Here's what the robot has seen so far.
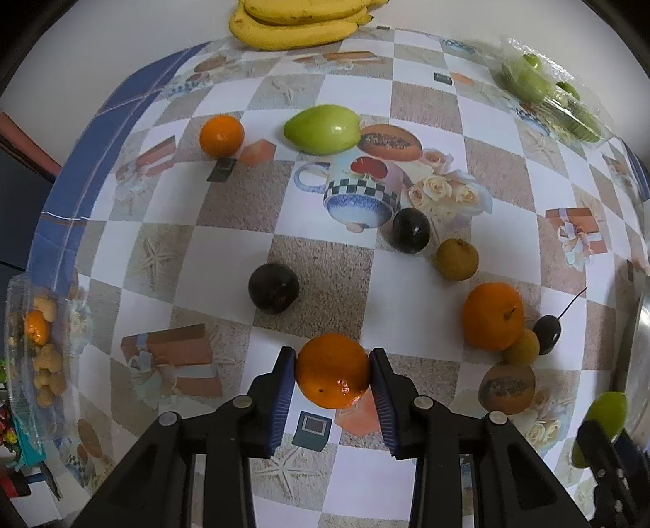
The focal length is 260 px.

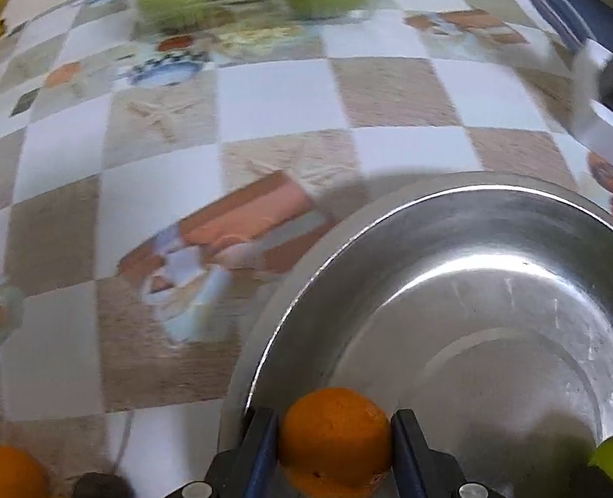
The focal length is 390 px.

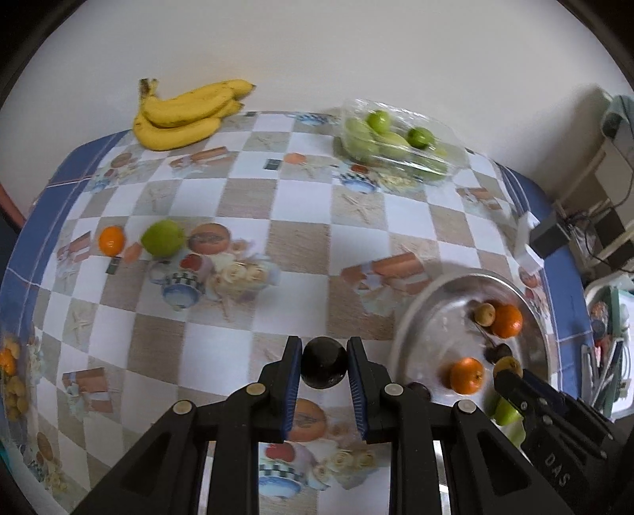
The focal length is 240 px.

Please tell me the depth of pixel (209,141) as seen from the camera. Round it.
13in.
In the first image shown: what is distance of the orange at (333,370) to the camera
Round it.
4in.
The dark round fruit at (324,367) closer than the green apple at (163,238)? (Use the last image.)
Yes.
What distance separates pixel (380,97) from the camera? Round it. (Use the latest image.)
13in.
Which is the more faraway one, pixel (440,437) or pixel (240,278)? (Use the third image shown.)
Pixel (240,278).
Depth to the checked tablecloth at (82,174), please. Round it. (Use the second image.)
8in.
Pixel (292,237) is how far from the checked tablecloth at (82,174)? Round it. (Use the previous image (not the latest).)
5in.
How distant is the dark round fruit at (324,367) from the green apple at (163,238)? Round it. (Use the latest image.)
8in.
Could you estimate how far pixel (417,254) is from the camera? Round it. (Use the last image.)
10in.
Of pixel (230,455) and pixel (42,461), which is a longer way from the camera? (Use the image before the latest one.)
Pixel (42,461).
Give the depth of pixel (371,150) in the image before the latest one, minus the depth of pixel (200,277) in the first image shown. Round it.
1in.
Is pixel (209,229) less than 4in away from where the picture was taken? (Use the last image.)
No.
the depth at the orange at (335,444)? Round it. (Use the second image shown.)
4in.
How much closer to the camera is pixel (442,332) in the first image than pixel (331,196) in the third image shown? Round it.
6in.
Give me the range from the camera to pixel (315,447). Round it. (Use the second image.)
4in.
